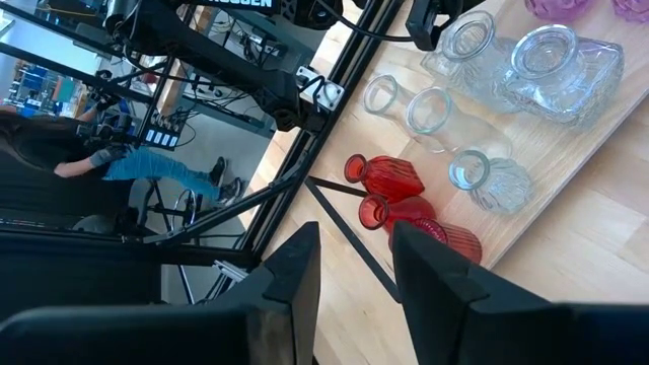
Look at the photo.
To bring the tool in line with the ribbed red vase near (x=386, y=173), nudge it right.
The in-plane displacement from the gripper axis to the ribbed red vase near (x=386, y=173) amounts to 7 cm right and 8 cm down.
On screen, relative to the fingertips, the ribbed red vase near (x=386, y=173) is higher.
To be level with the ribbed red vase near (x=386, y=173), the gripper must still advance 30 cm.
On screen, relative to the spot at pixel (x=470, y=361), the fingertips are higher.
